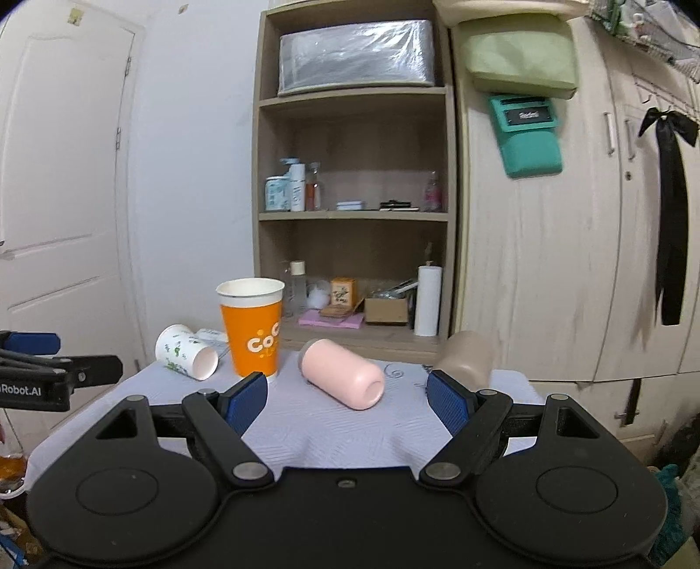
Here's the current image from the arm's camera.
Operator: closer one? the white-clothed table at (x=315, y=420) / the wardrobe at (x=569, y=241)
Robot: the white-clothed table
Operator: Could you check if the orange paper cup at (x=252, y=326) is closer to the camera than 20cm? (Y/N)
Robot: N
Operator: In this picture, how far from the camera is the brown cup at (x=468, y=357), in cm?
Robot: Maybe 35.7cm.
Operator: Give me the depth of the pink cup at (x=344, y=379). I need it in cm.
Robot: Around 37.2cm.
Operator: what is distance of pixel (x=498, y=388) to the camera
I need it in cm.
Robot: 41.5cm, roughly.
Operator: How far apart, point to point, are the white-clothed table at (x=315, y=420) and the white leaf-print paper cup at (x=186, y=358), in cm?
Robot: Best guess: 19.9cm.
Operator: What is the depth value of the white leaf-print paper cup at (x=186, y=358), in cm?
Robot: About 40.6cm from the camera.
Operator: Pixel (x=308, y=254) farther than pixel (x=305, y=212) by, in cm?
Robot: Just about 29.3cm.
